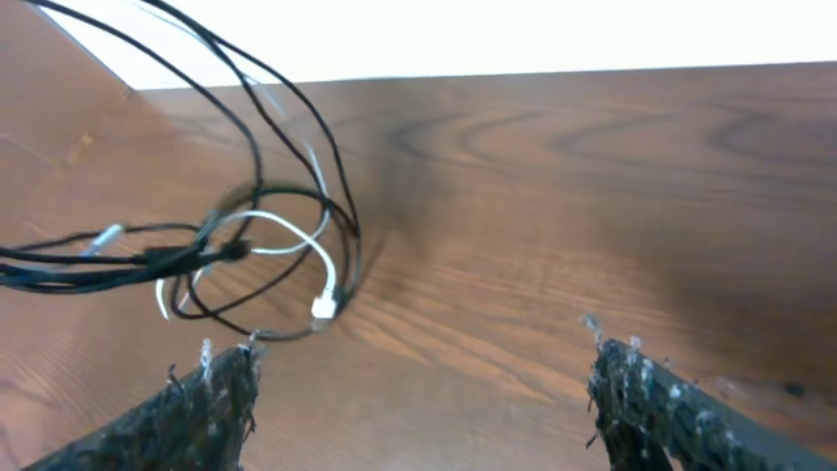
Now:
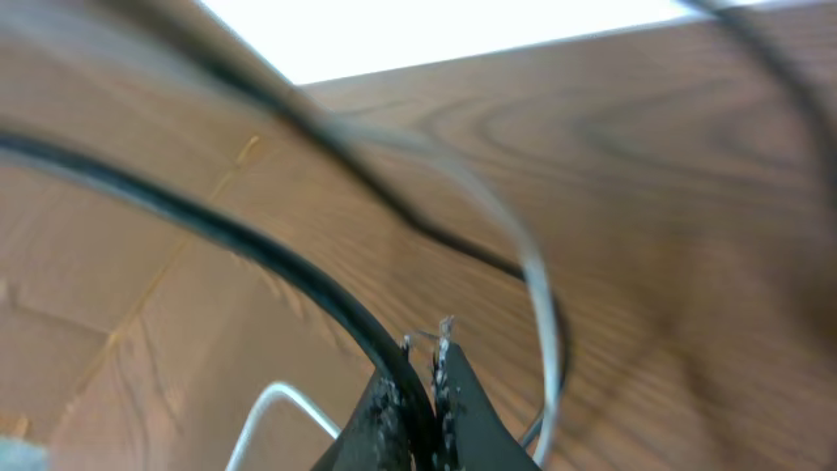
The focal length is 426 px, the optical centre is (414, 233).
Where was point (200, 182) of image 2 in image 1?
[22, 183]
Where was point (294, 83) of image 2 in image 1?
[133, 88]
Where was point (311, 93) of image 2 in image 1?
[150, 98]
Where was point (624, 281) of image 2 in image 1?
[416, 220]
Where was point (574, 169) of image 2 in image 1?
[388, 161]
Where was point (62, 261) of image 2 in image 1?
out of view
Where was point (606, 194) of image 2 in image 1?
[406, 174]
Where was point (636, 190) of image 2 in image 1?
[421, 171]
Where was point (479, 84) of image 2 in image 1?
[321, 103]
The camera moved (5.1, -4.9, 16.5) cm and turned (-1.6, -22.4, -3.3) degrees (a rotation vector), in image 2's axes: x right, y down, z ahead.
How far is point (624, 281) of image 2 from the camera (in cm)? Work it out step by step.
Match in image 1: (416, 220)
Lens distortion: small
Corrected for the turn = (416, 220) rotated by (1.6, 22.4, 3.3) degrees = (593, 212)
Shift in y = 212 − 281 = -69 px
Pixels from centre = 212 − 233 = -21 px
Depth = (focal length × move down − pixels from centre × move ahead) ÷ shift = (426 × (-4.9) − (-21) × 16.5) ÷ (-69) = (-2087.4 − (-346.5)) ÷ (-69) = -1740.9 ÷ (-69) = 25.2 cm
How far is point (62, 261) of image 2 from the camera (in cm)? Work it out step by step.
Match in image 1: out of view, so can't triangulate
Depth ≈ 73.2 cm
